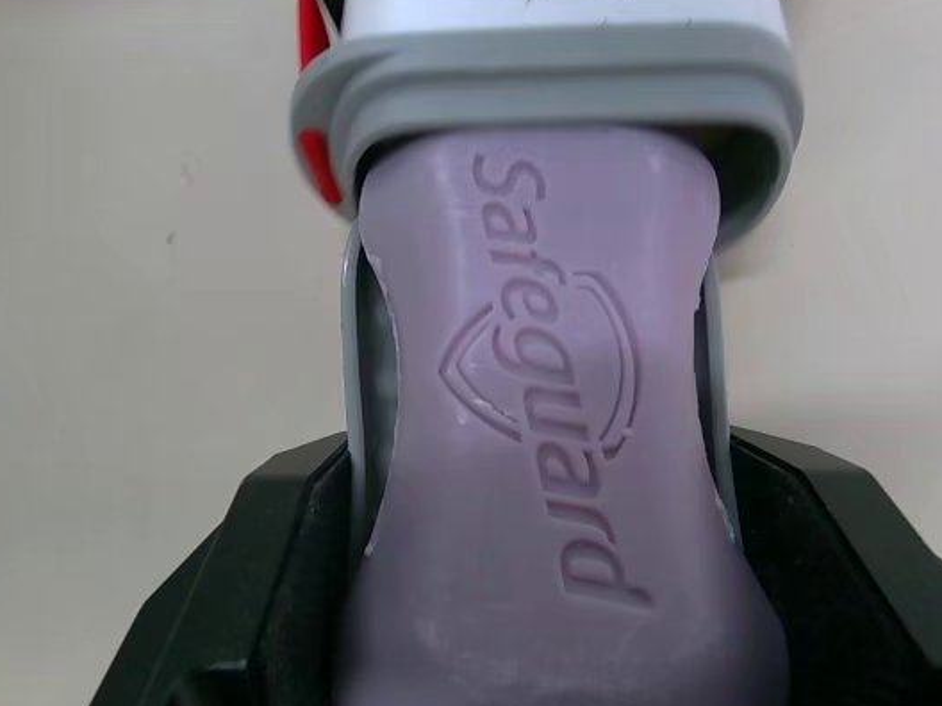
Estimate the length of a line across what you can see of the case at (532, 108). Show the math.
Physical size ≈ 6.2 cm
Endpoints: (291, 108), (801, 108)
Size in the image = 801 - 291 = 510 px
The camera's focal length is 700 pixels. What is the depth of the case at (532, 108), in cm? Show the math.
Depth = focal length * physical size / size in the image = 700 * 6.2 / 510 = 8.5 cm
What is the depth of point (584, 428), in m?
0.069
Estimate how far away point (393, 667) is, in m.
0.069
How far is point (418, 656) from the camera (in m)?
0.067
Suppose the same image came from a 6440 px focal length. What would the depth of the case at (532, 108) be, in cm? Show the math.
Depth = focal length * physical size / size in the image = 6440 * 6.2 / 510 = 78.3 cm
